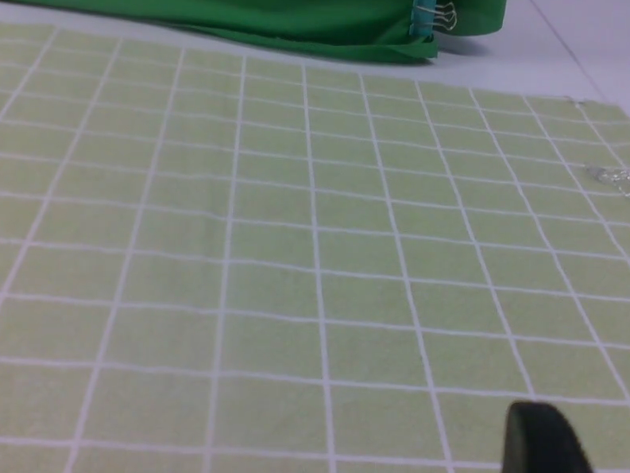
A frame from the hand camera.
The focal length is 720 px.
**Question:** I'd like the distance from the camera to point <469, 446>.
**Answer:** About 300 mm.

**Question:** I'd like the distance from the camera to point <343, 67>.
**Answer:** About 612 mm.

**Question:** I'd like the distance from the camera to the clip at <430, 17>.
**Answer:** About 654 mm.

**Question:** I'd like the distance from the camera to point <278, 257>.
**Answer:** About 388 mm.

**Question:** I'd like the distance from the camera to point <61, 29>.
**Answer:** About 582 mm.

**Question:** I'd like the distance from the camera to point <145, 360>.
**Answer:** About 317 mm.

